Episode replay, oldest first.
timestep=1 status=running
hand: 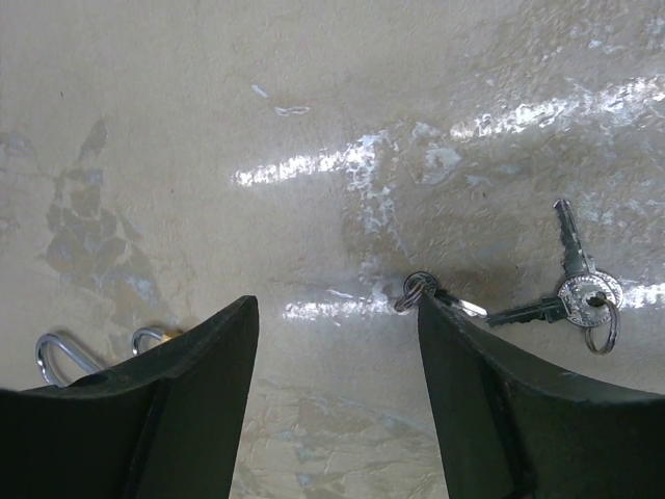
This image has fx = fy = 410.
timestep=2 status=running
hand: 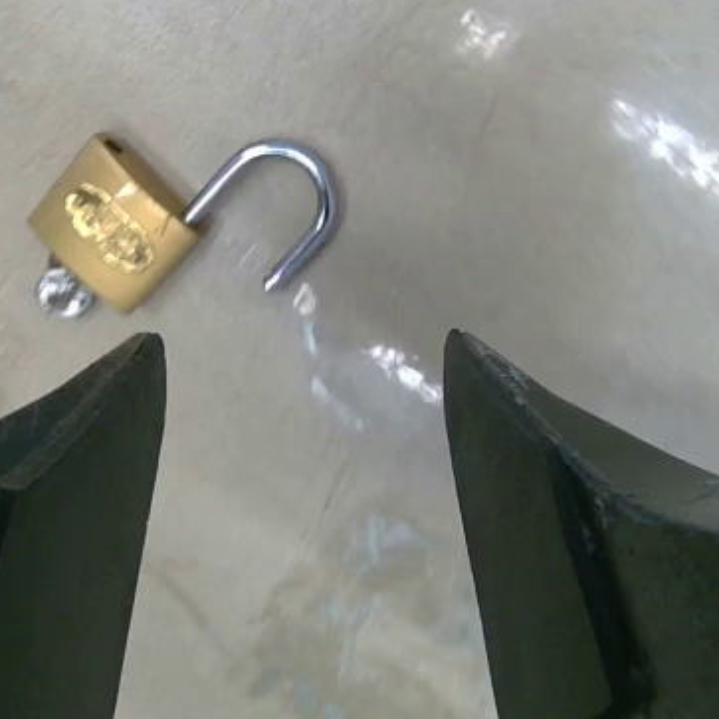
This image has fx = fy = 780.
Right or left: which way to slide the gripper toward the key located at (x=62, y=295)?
Left
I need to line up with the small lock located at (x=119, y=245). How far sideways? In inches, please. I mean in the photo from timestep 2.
Left: 1.8 inches
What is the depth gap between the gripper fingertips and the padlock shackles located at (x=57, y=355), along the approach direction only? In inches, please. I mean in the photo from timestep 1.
Roughly 2.0 inches
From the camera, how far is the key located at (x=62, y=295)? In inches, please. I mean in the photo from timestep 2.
Roughly 8.5 inches
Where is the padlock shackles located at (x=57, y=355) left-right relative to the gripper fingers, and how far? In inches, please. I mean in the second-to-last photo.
Left: 8.1 inches
